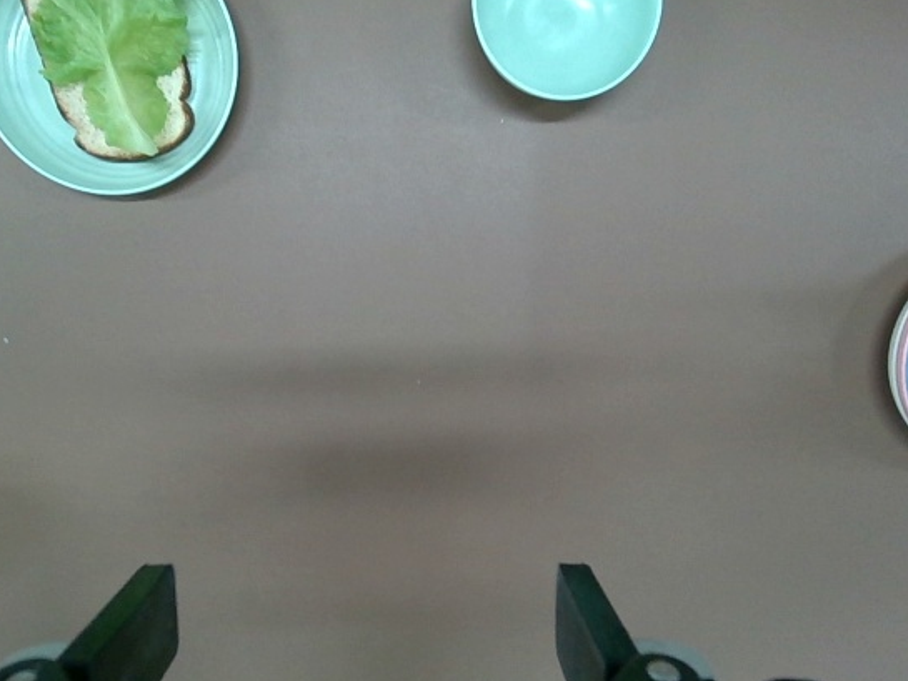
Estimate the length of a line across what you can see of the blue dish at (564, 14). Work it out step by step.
Real size: about 13.1 cm
Edge pixels: (473, 14), (660, 14)
Size in pixels = 660 - 473 = 187 px
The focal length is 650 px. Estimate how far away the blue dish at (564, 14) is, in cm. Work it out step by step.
Depth = focal length * real size / size in pixels = 650 * 13.1 / 187 = 45.5 cm
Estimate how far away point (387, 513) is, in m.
0.561
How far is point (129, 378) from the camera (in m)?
0.540
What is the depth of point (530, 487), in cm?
55.8
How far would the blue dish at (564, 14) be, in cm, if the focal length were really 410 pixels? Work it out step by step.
Depth = focal length * real size / size in pixels = 410 * 13.1 / 187 = 28.7 cm
